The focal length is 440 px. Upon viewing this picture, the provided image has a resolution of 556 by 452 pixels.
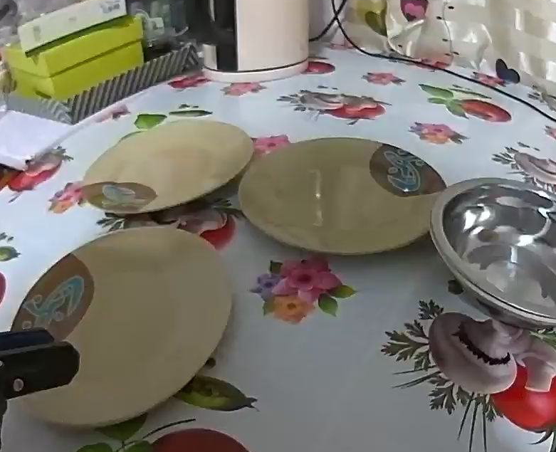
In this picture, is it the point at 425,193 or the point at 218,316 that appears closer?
the point at 218,316

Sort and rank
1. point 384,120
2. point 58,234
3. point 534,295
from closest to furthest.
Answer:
1. point 534,295
2. point 58,234
3. point 384,120

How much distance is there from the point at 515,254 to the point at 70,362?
275mm

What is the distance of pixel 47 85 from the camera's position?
540 millimetres

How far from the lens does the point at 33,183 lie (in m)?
0.417

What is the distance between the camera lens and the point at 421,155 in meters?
0.384

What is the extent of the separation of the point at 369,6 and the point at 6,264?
0.579 meters

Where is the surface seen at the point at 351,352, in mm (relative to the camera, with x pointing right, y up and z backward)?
(39, -67, -223)

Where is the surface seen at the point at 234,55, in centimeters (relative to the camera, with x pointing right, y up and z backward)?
(-6.2, 22.3, -54.0)

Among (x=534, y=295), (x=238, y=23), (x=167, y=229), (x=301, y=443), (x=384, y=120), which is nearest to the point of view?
(x=301, y=443)

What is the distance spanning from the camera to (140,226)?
0.329m

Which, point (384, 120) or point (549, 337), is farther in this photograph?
point (384, 120)

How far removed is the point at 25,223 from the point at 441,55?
0.596 meters

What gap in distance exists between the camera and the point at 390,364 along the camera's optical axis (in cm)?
21.5

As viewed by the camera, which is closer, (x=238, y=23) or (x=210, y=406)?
(x=210, y=406)

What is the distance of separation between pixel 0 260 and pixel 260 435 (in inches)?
10.94

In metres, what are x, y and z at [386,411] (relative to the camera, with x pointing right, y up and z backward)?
(0.052, -0.089, -0.194)

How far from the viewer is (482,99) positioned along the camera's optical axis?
1.702 ft

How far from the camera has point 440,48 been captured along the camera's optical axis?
609 mm

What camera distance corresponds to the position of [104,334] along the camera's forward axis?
0.801 feet

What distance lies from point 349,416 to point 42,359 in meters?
0.144

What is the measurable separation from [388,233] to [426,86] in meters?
0.351

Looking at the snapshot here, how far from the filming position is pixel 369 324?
0.777ft
